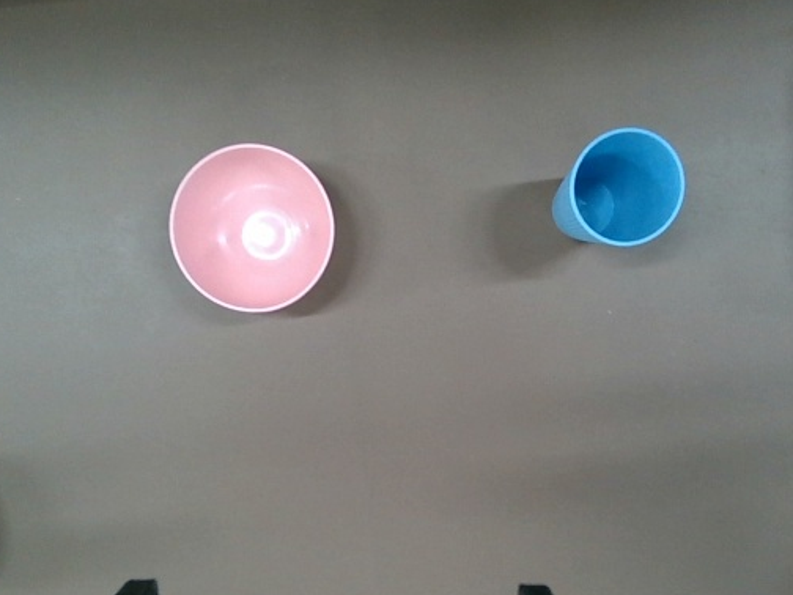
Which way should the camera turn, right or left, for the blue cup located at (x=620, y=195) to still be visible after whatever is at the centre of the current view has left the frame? right
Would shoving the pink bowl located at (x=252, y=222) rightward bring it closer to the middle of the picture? yes
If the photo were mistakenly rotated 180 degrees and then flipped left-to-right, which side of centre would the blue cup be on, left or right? right
